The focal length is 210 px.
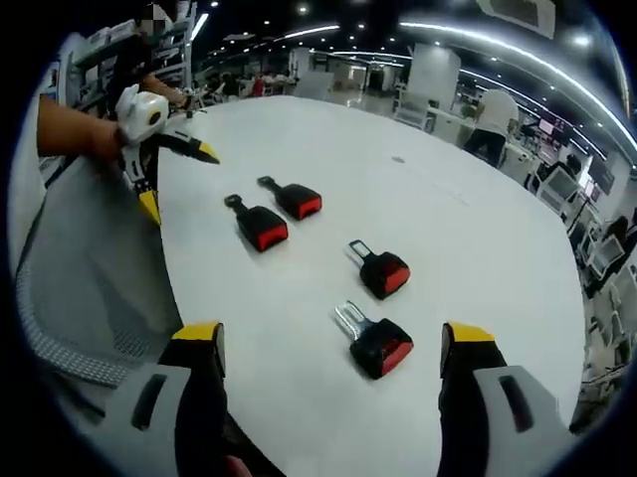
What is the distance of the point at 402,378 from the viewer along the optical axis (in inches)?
7.21

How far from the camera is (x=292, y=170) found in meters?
0.49

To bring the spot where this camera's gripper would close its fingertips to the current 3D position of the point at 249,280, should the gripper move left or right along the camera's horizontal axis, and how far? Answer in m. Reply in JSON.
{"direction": "left", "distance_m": 0.101}

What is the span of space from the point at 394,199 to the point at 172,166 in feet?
1.98

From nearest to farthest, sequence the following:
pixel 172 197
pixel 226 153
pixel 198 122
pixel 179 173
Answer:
pixel 172 197 → pixel 179 173 → pixel 226 153 → pixel 198 122

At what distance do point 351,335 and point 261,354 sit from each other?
0.10 metres

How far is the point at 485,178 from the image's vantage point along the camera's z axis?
739mm

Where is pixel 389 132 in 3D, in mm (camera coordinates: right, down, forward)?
(309, -499, 884)

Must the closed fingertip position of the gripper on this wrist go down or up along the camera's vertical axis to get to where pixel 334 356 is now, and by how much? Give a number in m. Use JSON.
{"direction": "down", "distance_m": 0.065}

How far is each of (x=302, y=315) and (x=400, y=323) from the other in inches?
4.77

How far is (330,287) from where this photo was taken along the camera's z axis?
0.27 m

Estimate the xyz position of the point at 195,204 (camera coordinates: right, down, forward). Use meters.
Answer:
(-0.254, -0.066, 0.358)

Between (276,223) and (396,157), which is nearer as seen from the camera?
(276,223)

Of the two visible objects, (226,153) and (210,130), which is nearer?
(226,153)

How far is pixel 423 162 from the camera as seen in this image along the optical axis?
687mm

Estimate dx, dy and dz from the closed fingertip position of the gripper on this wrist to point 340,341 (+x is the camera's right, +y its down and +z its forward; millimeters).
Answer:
(14, 53, 88)

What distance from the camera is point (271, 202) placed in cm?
38.2

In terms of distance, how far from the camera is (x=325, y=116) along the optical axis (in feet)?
3.02

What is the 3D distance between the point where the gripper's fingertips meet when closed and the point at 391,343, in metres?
0.10

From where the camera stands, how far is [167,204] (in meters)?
0.35

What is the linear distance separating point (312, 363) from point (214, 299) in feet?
0.46

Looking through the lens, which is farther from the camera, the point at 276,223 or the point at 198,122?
the point at 198,122

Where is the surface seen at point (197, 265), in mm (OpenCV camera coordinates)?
(-179, 40, 259)

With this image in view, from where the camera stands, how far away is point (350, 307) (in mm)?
246

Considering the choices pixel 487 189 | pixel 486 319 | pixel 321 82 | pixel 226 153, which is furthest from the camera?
pixel 321 82

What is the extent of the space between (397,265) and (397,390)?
0.15m

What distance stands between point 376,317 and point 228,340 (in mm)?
175
